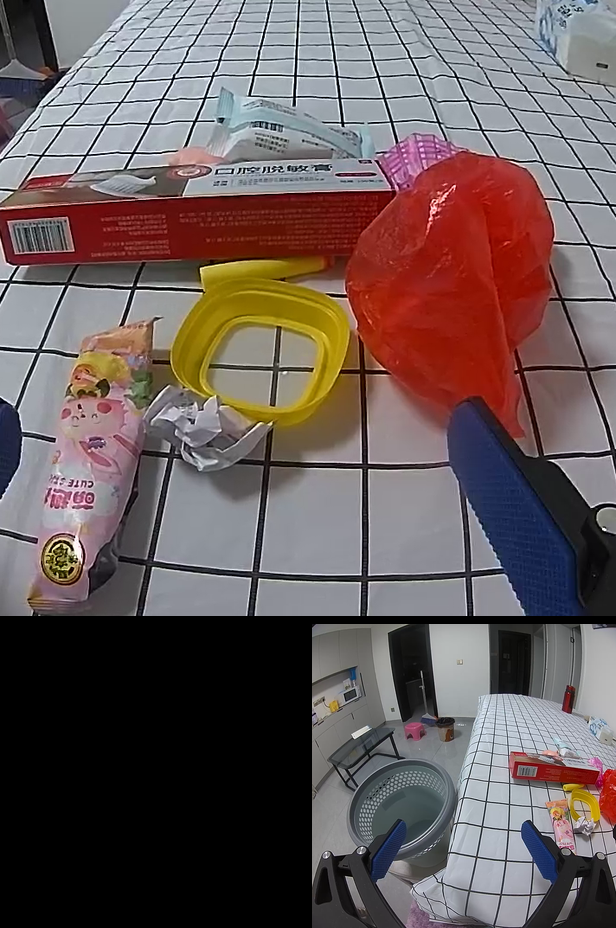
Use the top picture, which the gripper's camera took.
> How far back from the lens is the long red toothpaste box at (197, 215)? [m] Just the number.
0.263
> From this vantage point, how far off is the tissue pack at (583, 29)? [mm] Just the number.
441
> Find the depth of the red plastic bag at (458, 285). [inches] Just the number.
6.6
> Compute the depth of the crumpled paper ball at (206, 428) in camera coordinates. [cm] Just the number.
18.3
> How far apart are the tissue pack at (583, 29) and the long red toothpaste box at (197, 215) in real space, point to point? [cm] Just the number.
49.0
